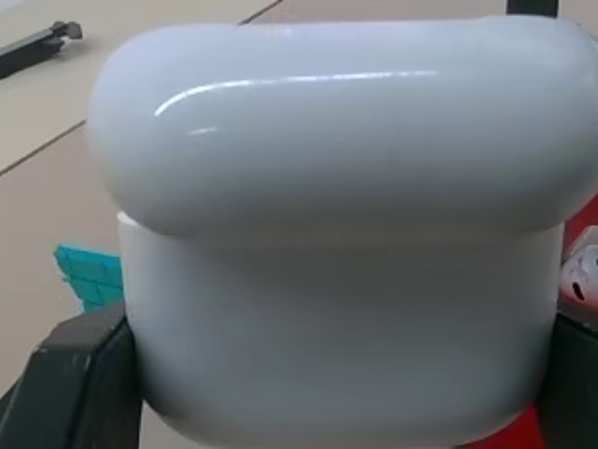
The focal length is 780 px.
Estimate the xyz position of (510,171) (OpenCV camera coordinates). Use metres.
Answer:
(0.019, -0.005, 0.070)

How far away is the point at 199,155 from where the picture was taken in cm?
6.9

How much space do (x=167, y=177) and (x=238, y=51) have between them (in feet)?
0.043

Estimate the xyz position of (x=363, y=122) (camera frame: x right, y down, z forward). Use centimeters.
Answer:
(0.6, -0.9, 6.9)

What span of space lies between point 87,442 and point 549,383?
5.4 centimetres

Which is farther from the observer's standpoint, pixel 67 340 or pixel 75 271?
pixel 75 271

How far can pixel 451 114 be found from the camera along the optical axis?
0.226 ft

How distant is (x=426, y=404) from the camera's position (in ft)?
0.284

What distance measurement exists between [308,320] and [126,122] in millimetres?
29

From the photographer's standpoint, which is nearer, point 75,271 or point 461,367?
point 461,367

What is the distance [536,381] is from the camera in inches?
3.51

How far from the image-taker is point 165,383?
0.087 m

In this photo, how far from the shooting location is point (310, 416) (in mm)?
87

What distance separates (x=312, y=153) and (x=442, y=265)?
0.021 metres

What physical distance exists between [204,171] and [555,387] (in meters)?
0.050

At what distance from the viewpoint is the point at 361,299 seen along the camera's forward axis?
0.082 m

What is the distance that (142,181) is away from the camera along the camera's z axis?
0.070m

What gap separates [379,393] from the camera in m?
0.086

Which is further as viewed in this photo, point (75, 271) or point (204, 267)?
point (75, 271)

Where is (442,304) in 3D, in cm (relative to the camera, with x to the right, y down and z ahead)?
(1.5, 0.9, 8.3)
